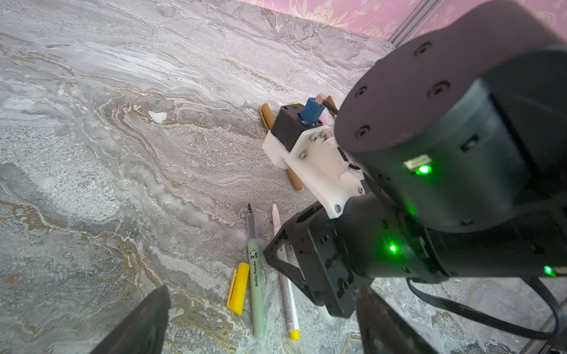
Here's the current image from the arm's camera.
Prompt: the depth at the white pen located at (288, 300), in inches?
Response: ~9.8 in

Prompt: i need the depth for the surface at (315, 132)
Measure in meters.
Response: ~0.188 m

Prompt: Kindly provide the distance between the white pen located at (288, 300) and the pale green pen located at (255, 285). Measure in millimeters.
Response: ~41 mm

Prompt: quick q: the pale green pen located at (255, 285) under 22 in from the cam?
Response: yes

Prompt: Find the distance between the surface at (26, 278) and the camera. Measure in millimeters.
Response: ~165 mm

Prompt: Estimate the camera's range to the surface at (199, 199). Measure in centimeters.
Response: ~25.5 cm

